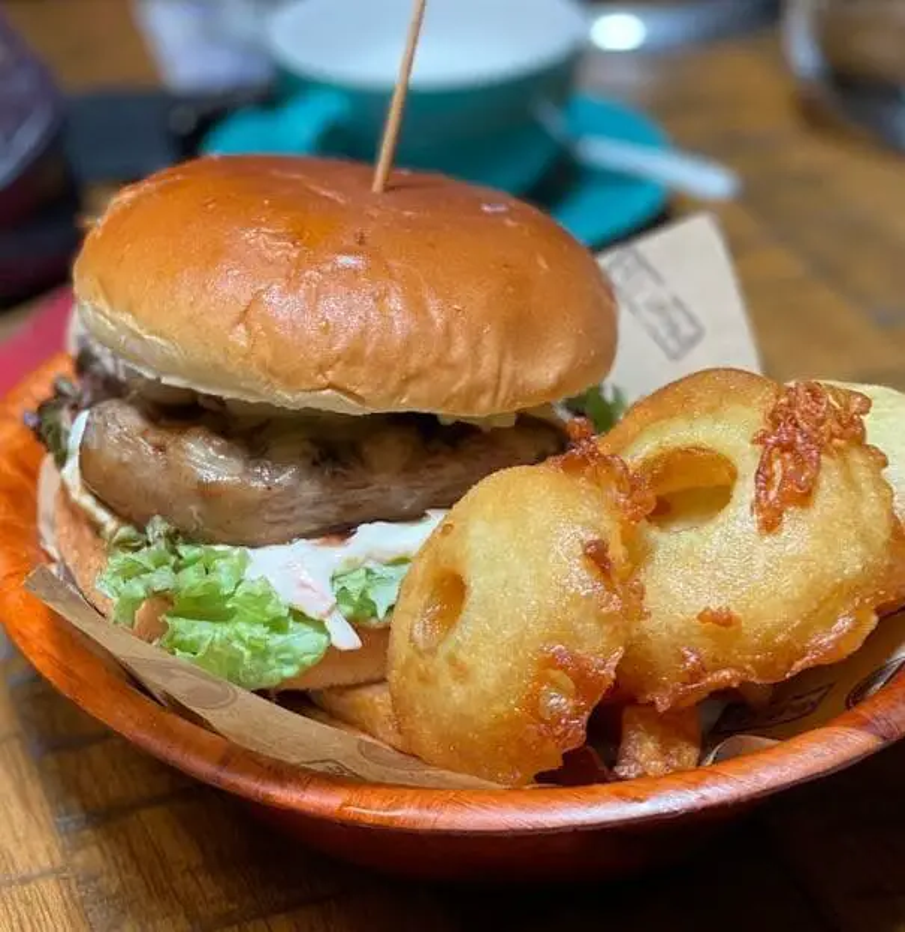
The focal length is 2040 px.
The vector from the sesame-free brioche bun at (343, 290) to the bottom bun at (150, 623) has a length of 3 inches.
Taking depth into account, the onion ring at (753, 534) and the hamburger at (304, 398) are 4 inches apart.
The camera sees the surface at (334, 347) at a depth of 16 inches.
